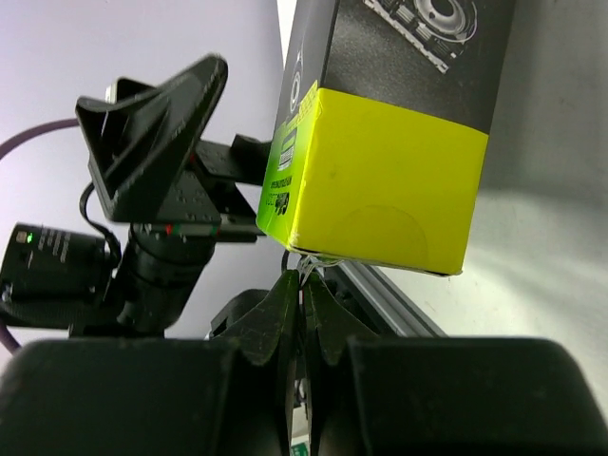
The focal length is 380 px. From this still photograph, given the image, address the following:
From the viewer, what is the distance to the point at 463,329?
22.5 cm

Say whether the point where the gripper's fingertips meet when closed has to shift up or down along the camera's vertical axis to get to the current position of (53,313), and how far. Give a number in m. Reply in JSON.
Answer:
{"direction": "down", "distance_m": 0.038}

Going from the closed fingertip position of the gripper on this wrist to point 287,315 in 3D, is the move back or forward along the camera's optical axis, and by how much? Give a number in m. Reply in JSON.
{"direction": "back", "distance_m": 0.051}

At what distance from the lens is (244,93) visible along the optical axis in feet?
1.862

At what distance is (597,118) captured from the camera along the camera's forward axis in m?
0.126

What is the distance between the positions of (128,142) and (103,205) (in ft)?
0.119

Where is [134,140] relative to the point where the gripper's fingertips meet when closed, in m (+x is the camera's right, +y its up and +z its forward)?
(-0.077, 0.060, 0.028)

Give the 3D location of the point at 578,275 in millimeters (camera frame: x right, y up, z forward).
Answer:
(107, -19, 144)

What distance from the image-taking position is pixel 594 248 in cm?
13.6

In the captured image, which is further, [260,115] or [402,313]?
[260,115]

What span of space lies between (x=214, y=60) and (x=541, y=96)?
130 millimetres

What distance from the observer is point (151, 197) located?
173mm

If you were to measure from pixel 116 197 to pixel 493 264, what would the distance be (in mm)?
185

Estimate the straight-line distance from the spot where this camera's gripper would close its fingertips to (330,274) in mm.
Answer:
308

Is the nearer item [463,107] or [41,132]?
[463,107]

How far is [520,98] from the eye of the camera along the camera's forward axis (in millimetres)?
156

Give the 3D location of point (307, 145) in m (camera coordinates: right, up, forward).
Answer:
(0.002, 0.023, 0.108)

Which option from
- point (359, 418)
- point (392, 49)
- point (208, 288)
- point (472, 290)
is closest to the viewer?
point (359, 418)

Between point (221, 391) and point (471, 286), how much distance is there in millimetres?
202

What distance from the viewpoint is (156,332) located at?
28.1 cm

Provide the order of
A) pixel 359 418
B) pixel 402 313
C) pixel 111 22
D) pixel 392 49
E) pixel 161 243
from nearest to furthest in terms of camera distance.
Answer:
pixel 359 418
pixel 392 49
pixel 161 243
pixel 402 313
pixel 111 22

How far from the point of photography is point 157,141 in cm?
17.0

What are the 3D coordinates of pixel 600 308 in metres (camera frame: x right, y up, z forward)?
(0.111, -0.030, 0.137)

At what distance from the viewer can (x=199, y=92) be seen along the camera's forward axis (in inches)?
5.96

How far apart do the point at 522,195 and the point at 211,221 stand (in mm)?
153

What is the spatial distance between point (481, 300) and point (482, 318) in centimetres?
1.1

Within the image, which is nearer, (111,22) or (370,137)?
(370,137)
